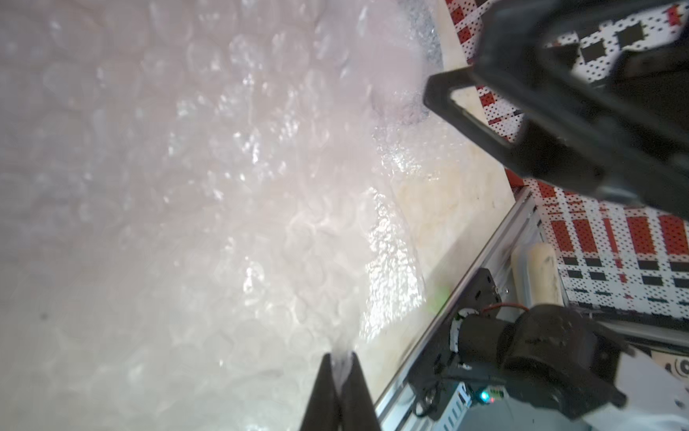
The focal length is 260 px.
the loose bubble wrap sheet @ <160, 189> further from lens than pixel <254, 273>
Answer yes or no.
No.
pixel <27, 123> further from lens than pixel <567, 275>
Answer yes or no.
No.
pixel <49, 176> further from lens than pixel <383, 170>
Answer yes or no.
No.
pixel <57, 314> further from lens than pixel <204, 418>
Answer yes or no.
No.
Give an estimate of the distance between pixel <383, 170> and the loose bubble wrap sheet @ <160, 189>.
Approx. 21.4 cm.
